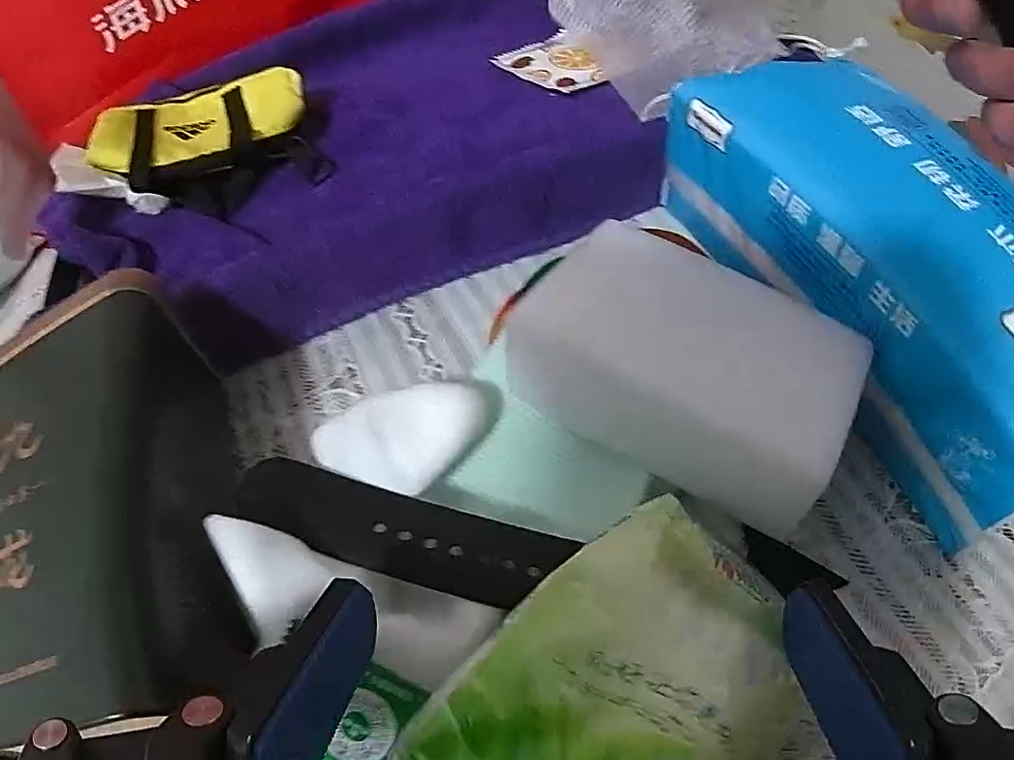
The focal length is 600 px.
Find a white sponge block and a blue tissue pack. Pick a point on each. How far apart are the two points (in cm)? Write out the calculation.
White sponge block: pixel (673, 361), depth ≈ 12.7 cm
Blue tissue pack: pixel (812, 176), depth ≈ 13.7 cm
Difference in the image plane ≈ 6.5 cm
Depth difference = 13.7 - 12.7 = 1.0 cm
Total distance = √(difference in the image plane² + depth difference²) = √(6.5² + 1.0²) = 6.6 cm
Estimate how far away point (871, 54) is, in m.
0.290
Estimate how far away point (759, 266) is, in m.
0.172
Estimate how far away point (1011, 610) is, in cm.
13.3
